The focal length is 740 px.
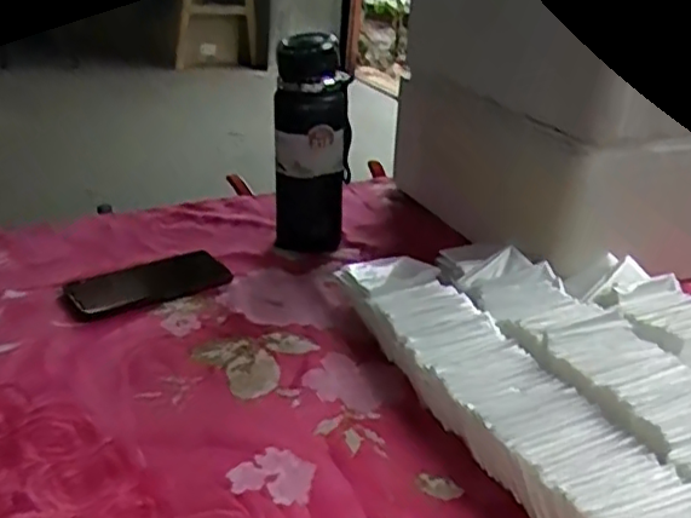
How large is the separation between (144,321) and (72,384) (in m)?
0.089

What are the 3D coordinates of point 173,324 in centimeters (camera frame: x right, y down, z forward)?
(-15.9, 6.1, 68.7)

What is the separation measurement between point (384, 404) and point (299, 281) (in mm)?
214

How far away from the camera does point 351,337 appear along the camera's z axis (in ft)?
2.253

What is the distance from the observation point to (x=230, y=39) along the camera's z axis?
2.573 m

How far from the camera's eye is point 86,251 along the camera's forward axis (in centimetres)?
80.9

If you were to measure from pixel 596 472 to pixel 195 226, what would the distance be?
0.550 m

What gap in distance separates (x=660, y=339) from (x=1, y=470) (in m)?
0.516

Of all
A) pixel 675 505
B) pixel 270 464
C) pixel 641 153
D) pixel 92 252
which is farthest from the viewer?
pixel 92 252

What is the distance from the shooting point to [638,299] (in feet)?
2.212

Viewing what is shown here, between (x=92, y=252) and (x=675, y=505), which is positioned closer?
(x=675, y=505)

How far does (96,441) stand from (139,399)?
0.053m

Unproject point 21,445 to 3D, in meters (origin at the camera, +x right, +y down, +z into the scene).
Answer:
(-0.239, 0.138, 0.545)

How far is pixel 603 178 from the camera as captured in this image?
0.711m

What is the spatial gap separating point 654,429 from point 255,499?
0.281m

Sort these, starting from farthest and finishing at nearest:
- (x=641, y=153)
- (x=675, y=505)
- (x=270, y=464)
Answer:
(x=641, y=153)
(x=270, y=464)
(x=675, y=505)

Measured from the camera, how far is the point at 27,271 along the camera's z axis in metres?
0.780

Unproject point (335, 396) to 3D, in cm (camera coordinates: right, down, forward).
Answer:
(-0.8, 11.4, 61.7)

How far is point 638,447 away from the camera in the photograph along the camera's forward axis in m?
0.511

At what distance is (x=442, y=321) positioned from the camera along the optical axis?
0.649 meters

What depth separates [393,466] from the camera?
0.551 m

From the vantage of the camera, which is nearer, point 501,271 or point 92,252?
point 501,271
